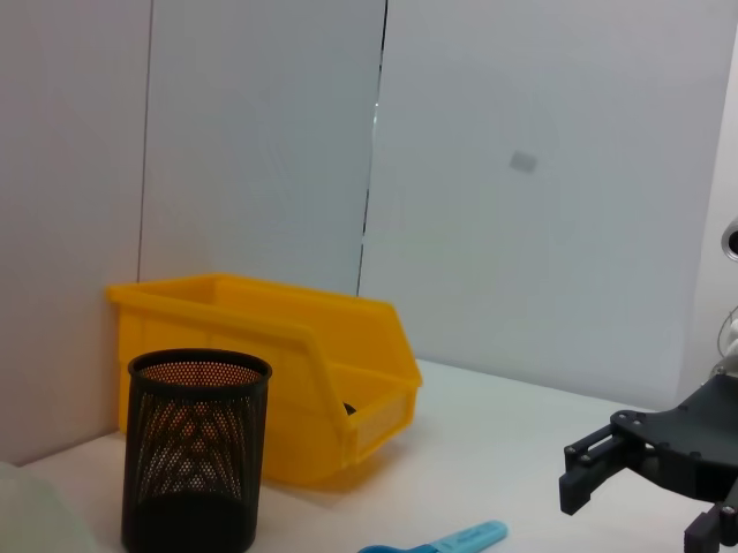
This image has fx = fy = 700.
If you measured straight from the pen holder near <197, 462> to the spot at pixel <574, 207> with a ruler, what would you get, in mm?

588mm.

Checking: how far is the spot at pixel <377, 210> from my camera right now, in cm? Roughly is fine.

93cm.

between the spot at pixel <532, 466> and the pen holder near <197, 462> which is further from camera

The spot at pixel <532, 466>.

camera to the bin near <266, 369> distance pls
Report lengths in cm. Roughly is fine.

42cm.

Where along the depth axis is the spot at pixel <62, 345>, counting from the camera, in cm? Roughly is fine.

52cm.

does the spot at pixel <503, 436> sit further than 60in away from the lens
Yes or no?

No.

